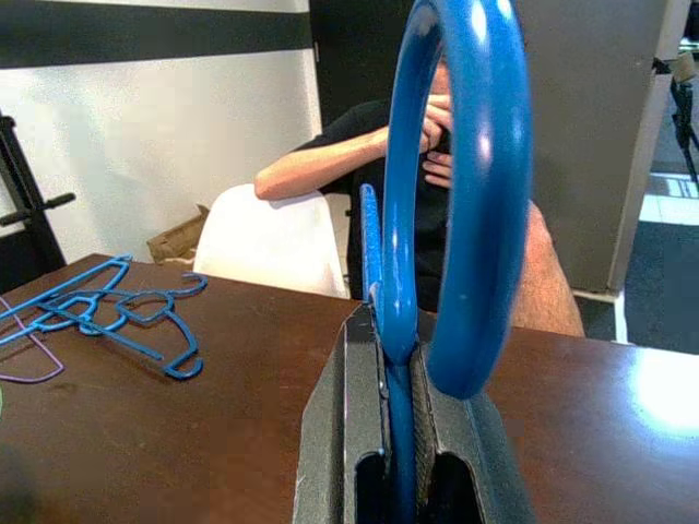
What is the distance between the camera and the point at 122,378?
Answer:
49.8 centimeters
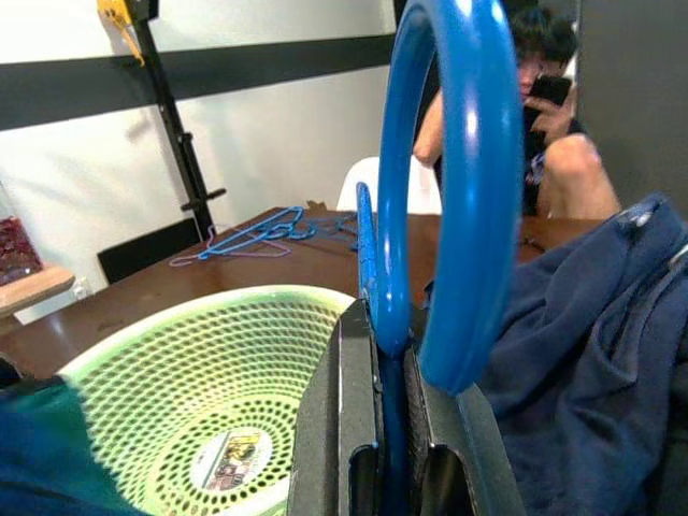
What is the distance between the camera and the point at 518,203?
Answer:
5.3 centimeters
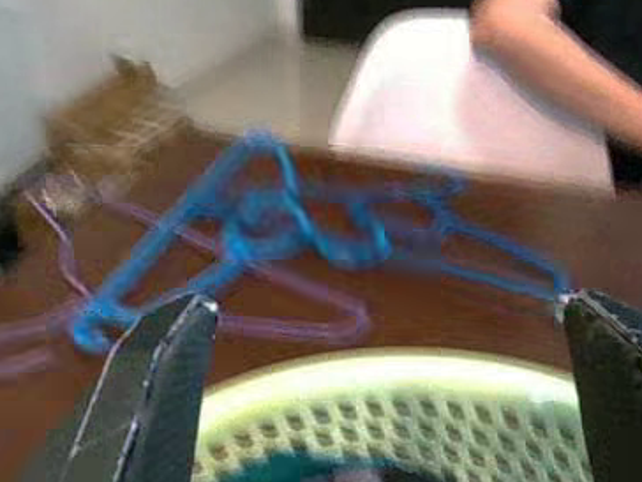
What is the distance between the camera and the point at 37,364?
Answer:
45.1 centimeters
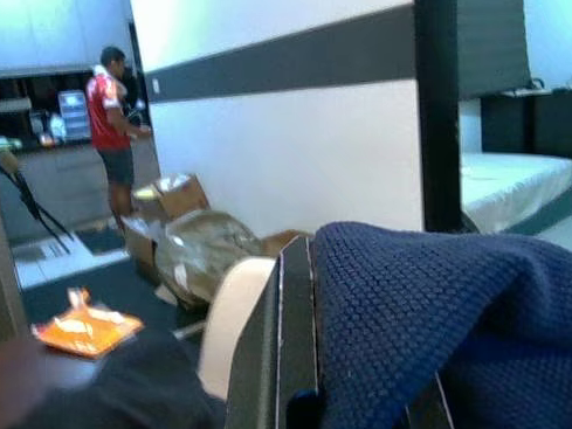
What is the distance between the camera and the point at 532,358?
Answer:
7.8 centimeters
